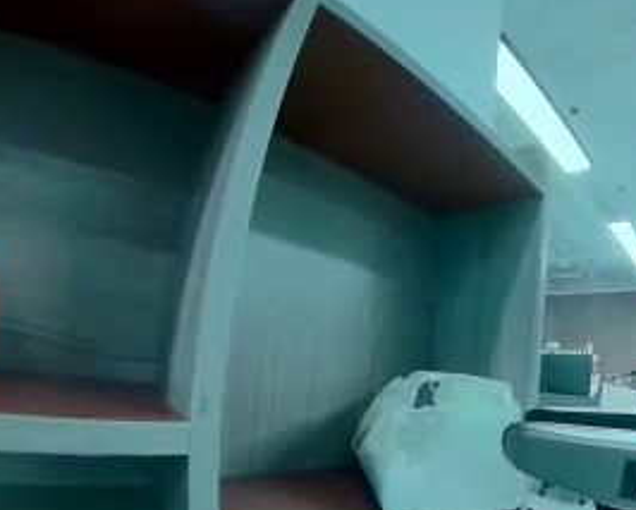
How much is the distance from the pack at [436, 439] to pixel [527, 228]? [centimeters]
21.9
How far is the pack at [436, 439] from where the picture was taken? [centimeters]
18.5
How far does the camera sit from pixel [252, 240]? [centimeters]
29.2
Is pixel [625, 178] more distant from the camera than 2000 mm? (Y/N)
Y
